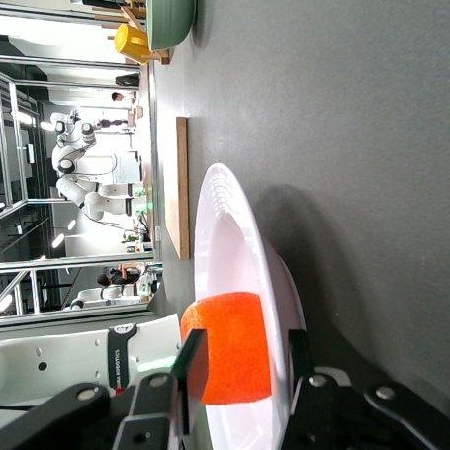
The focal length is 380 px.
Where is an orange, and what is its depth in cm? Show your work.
Location: (235, 344)
Endpoints: (217, 294), (234, 403)
Size in pixels = √((234 - 217)² + (403 - 294)²) = 110 px
True size ≈ 6.0 cm
Depth = focal length × true size / size in pixels = 380 × 6.0 / 110 = 20.7 cm
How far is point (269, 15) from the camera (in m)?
0.235
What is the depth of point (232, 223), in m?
0.266
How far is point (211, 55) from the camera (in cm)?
40.8
